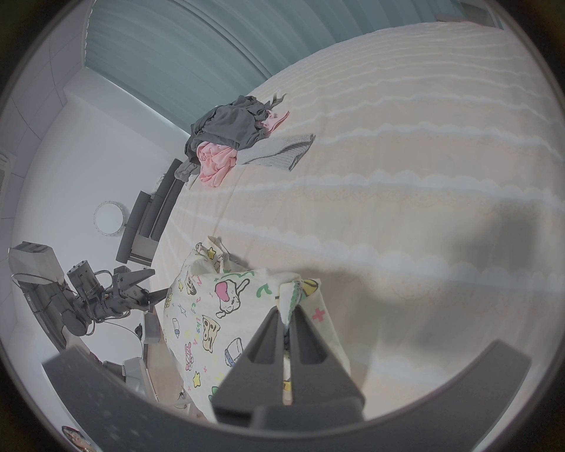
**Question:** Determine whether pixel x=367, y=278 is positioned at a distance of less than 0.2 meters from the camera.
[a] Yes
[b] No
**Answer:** a

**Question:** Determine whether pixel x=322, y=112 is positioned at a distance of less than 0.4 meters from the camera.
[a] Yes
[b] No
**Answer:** a

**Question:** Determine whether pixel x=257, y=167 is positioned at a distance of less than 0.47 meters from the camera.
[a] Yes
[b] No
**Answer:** a

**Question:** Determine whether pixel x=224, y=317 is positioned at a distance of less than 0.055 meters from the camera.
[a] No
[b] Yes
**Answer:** a

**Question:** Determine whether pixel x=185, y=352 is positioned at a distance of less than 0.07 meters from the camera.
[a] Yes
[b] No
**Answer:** b

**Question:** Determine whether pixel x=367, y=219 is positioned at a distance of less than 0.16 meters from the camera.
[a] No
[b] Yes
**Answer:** b

